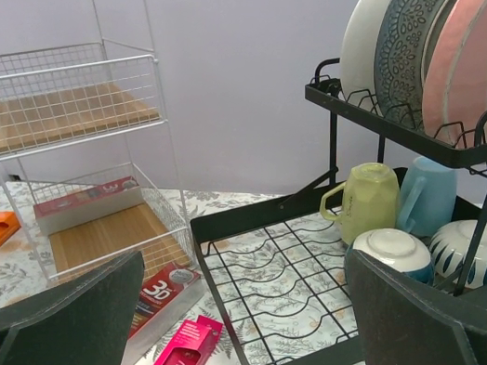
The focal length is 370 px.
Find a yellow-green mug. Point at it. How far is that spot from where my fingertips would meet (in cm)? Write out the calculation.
Where the fingertips would meet: at (243, 259), depth ≈ 14.9 cm
Yellow-green mug: at (371, 189), depth ≈ 49.8 cm
Ahead = object depth - fingertip depth = 49.8 - 14.9 = 34.9 cm
Right of the fingertips ≈ 17.2 cm
Down from the fingertips ≈ -5.1 cm
Total distance = √(ahead² + right² + down²) = √(34.9² + 17.2² + (-5.1)²) = 39.2 cm
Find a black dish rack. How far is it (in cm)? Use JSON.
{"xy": [274, 224], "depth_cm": 62.4}
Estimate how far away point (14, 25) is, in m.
0.734
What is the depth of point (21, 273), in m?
0.605
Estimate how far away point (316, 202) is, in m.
0.626
